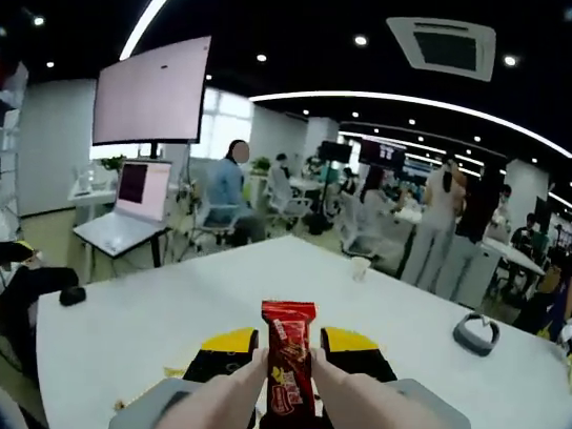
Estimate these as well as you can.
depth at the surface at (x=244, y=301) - 0.59 metres
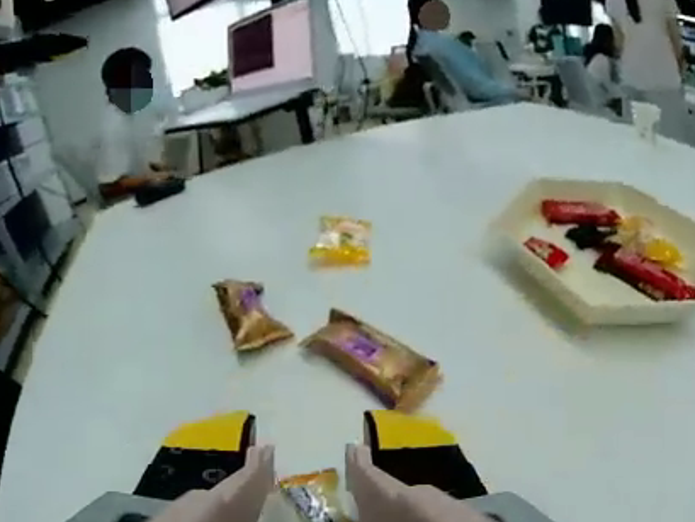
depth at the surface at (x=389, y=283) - 0.28 metres
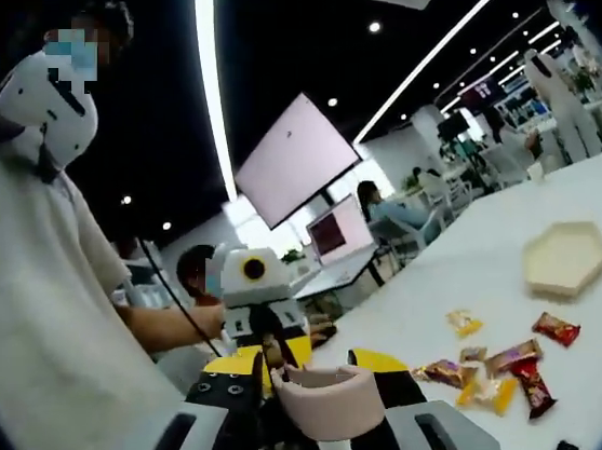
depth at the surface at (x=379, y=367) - 0.08 metres
